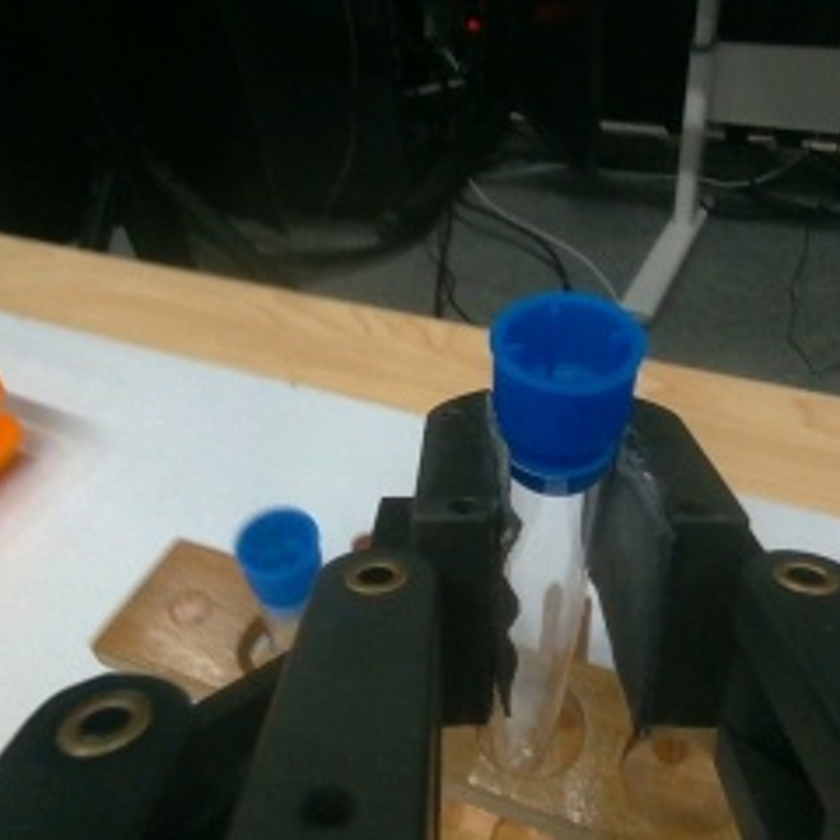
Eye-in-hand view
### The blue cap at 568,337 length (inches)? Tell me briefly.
Physically, the blue cap at 568,337 is about 0.8 inches in length.

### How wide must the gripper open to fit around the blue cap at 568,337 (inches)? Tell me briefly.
The blue cap at 568,337 has a width of 0.5 inches.

